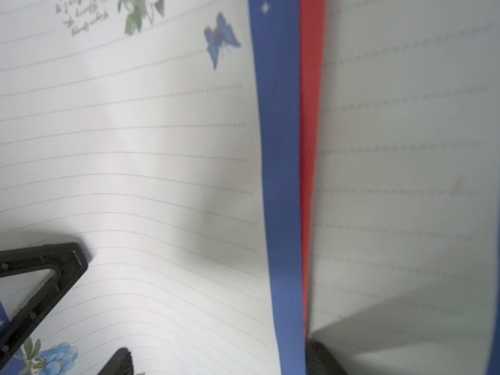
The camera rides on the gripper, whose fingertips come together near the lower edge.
The off-center distance of the blue-bordered stationery paper at (89, 87) from the gripper centerline is 4.8 centimetres left.
Along the gripper's pointing direction, the blue-bordered stationery paper at (89, 87) lies ahead of the fingertips by 4.9 centimetres.
